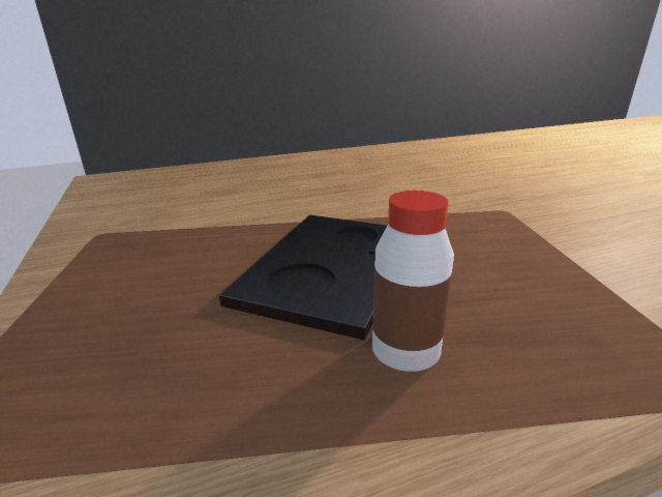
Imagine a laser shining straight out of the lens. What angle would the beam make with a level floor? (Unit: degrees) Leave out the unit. 27
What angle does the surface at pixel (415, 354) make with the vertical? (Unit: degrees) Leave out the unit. 1
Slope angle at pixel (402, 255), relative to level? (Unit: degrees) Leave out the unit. 67
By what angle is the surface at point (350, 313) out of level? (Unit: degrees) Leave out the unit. 0
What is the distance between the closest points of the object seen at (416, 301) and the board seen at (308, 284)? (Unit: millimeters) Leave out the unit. 5
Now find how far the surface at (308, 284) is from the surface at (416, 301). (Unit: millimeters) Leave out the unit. 114
